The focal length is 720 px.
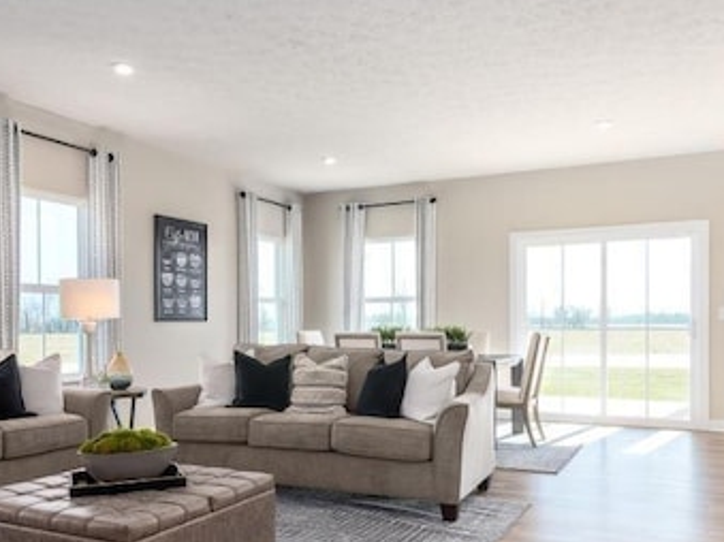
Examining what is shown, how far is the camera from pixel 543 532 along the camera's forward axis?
3.53 m

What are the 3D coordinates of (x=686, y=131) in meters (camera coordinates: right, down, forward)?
(2.73, -1.16, 6.22)

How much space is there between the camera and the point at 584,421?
728 cm

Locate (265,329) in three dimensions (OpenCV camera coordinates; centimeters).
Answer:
(-110, 68, 816)

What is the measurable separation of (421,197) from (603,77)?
3544 millimetres

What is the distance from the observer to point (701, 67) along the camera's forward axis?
4638 millimetres

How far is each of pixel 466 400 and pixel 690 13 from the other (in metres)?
2.33

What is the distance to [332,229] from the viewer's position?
875cm

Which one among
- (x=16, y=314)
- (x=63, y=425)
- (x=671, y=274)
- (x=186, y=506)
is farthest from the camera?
(x=671, y=274)

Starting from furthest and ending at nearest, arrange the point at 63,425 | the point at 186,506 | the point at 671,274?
the point at 671,274 → the point at 63,425 → the point at 186,506

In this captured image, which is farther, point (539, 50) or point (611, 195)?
point (611, 195)

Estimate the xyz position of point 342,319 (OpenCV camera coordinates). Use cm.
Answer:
(-23, 58, 849)

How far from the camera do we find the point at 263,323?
8124 millimetres

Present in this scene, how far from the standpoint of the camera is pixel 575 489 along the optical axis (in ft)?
14.6

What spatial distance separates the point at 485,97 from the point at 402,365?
206cm

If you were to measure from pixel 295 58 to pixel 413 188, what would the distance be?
158 inches

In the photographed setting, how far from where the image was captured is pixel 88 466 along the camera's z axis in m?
2.68

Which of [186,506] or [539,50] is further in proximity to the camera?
[539,50]

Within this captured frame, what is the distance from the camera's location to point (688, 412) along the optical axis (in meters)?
6.97

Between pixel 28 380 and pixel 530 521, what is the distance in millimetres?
3113

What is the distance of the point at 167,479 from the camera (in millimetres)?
2761

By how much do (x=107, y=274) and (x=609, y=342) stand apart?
16.0 feet

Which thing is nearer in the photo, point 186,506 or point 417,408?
point 186,506
